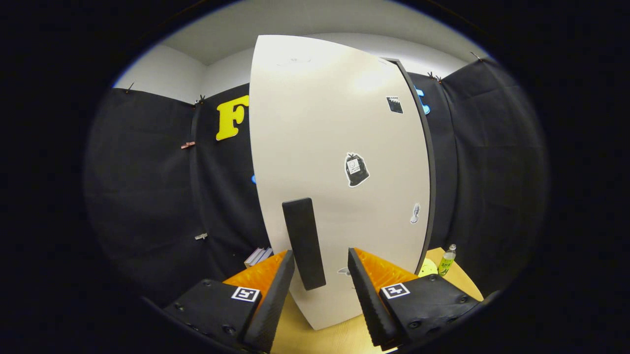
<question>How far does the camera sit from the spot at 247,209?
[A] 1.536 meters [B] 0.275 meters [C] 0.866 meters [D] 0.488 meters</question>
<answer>C</answer>
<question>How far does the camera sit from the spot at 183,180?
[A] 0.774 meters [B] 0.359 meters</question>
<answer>A</answer>
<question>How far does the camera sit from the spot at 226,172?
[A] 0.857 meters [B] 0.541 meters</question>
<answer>A</answer>
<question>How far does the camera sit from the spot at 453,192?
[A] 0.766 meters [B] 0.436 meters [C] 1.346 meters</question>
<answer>A</answer>
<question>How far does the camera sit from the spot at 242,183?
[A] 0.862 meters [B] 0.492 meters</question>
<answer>A</answer>
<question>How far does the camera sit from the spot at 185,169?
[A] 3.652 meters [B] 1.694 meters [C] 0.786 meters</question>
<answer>C</answer>
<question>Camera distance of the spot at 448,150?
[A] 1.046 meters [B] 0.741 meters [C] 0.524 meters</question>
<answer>B</answer>
